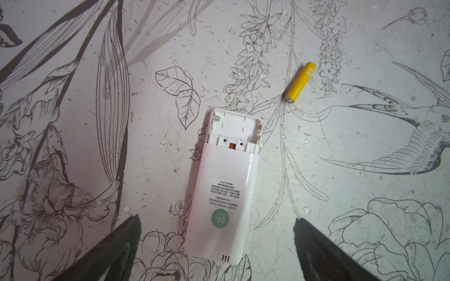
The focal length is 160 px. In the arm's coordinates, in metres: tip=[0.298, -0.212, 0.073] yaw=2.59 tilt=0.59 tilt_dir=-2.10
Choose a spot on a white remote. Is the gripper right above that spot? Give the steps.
White remote: pixel (224, 185)
Where the gripper would land: (215, 205)
Gap right in the picture ≈ 0.008 m
Gap up in the picture ≈ 0.016 m
Picture right, in the arm's axes = (cos(yaw), sin(yaw)) = (cos(2.59), sin(2.59)) = (-0.852, 0.524)
Picture up, in the arm's axes = (-sin(yaw), cos(yaw)) = (-0.524, -0.852)
Move = gap right × picture right + gap up × picture up = 0.008 × (-0.852, 0.524) + 0.016 × (-0.524, -0.852) = (-0.015, -0.009) m
New position = tip + move = (0.298, -0.212) + (-0.015, -0.009) = (0.283, -0.221) m
Length of the move = √((-0.015)² + (-0.009)²) = 0.017 m
Lined up (within 0.02 m)? 0.017 < 0.02, so yes
